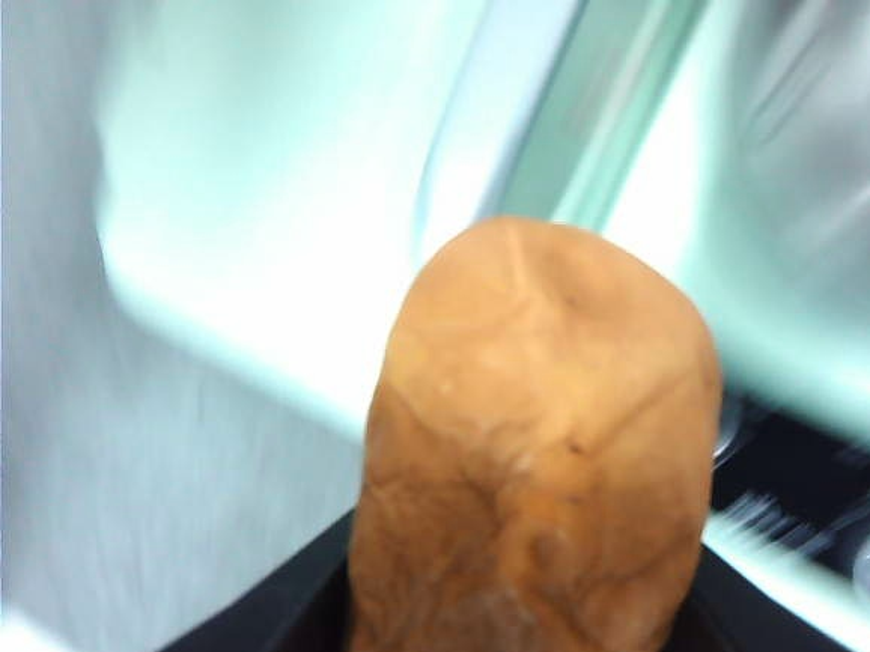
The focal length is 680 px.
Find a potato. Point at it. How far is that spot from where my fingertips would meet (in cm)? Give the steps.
Where the fingertips would meet: pixel (499, 522), depth ≈ 12.3 cm
Potato: pixel (539, 440), depth ≈ 8.4 cm
Ahead = object depth - fingertip depth = 8.4 - 12.3 = -3.9 cm
Right of the fingertips ≈ 0.5 cm
Down from the fingertips ≈ -2.0 cm
Distance = sqrt(ahead^2 + right^2 + down^2) = sqrt((-3.9)^2 + 0.5^2 + (-2.0)^2) = 4.4 cm
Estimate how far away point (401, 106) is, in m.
0.211
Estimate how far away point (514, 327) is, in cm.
8.9
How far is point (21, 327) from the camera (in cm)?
36.3
